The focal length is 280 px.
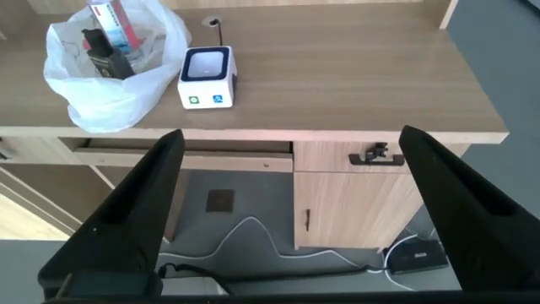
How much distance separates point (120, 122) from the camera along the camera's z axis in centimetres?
47.6

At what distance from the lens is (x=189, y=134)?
0.47 meters
